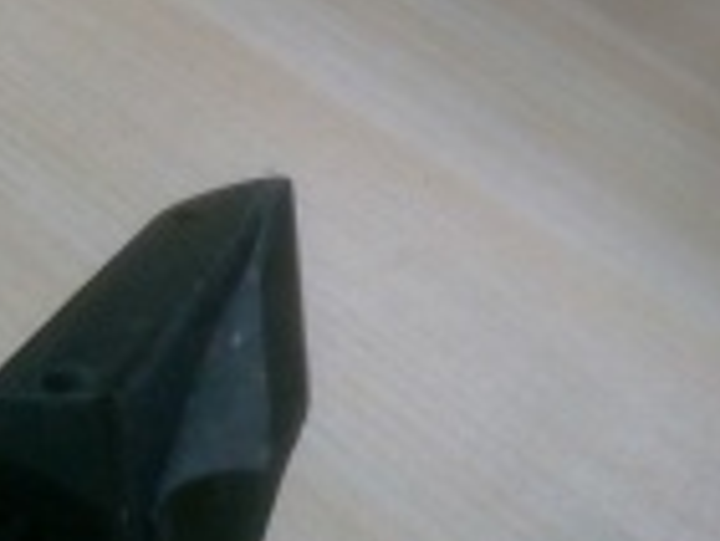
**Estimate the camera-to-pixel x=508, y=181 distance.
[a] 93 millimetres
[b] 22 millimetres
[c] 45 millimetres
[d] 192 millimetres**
[d] 192 millimetres

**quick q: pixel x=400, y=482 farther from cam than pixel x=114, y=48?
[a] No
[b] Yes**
[a] No

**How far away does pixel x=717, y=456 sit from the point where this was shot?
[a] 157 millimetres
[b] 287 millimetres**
[a] 157 millimetres

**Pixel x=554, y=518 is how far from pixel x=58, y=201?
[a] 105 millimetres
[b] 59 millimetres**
[a] 105 millimetres

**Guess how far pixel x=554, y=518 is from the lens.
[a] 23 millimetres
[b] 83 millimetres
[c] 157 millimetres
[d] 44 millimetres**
[c] 157 millimetres

